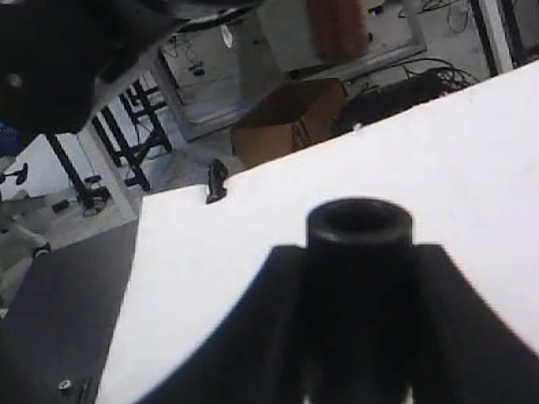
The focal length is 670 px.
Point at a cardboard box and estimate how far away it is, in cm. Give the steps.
Location: (280, 135)
Edge pixels: (230, 139), (346, 97)
Apparent span = sqrt((346 - 230)**2 + (139 - 97)**2) = 123 px
Actual span ~ 41.5 cm
Distance from the camera = focal length * actual span / apparent span = 670 * 41.5 / 123 = 226.1 cm
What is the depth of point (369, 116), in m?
2.06
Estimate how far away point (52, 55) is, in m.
0.21
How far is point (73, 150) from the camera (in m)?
2.86
